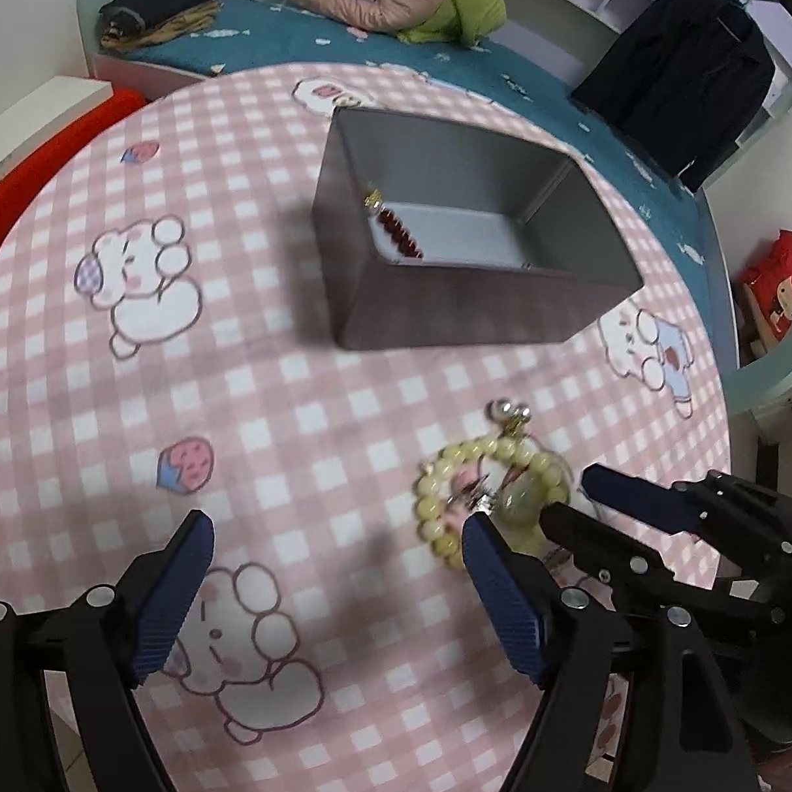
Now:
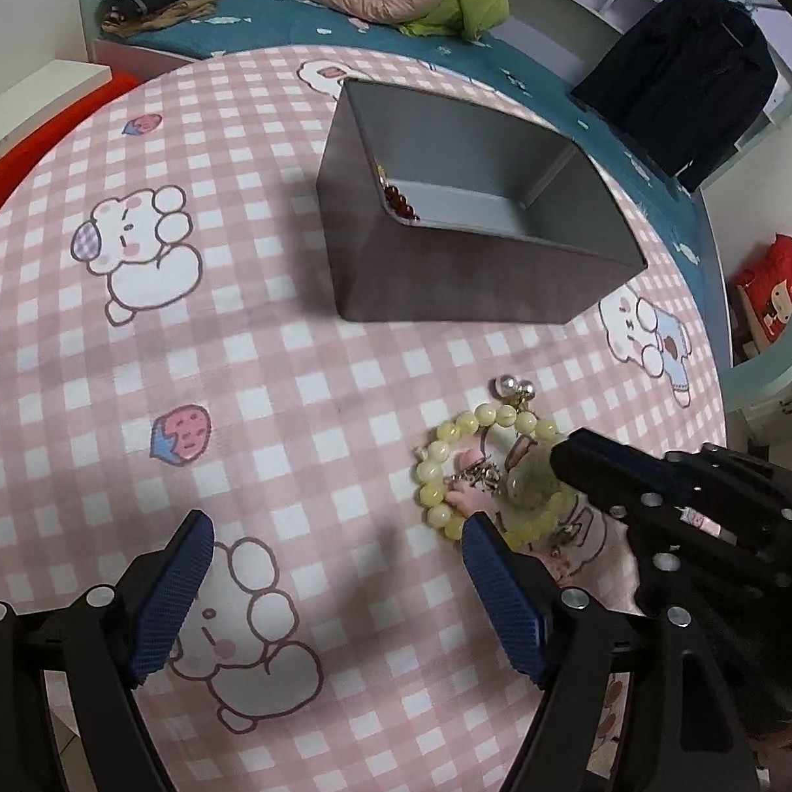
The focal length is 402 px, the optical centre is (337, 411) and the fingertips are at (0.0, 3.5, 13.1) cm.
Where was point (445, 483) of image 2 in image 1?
[441, 504]
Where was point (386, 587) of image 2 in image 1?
[385, 608]
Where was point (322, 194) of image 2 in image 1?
[318, 222]
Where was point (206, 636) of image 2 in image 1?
[213, 654]
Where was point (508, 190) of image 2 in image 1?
[505, 207]
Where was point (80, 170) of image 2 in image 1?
[81, 201]
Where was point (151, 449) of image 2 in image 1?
[157, 479]
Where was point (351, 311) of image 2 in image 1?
[348, 340]
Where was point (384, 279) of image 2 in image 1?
[380, 310]
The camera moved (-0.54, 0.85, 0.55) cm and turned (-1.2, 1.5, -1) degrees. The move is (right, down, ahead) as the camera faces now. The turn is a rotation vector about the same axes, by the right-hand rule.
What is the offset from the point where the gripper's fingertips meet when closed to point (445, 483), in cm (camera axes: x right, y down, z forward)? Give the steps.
Match in image 1: (441, 504)
Lens distortion: small
With the camera's turn undone = (441, 504) rotated by (1.2, -1.5, 1) degrees = (428, 496)
Disparity in x = 428 − 445 = -17 px
Pixels from centre = 428 − 337 = 91 px
Depth = (focal length × move right − pixels from centre × move ahead) ÷ disparity = (402 × (-0.54) − 91 × 0.55) ÷ (-17) = (-217.08 − 50.05) ÷ (-17) = -267.13 ÷ (-17) = 15.7 cm
Right of the camera ≈ 4.4 cm
Down from the camera ≈ 2.9 cm
From the fingertips = (right, down, depth) − fingertips = (4.4, 2.9, 15.7) − (0.0, 3.5, 13.1) = (4.4, -0.6, 2.6) cm
Between the fingers? no
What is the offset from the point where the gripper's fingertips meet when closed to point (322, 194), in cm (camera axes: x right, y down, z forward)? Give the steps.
Match in image 1: (318, 222)
Lens distortion: too large to triangulate
Estimated depth ≈ 17.8 cm
Right of the camera ≈ -0.7 cm
Down from the camera ≈ -10.7 cm
From the fingertips = (right, down, depth) − fingertips = (-0.7, -10.7, 17.8) − (0.0, 3.5, 13.1) = (-0.7, -14.2, 4.7) cm
Between the fingers? no
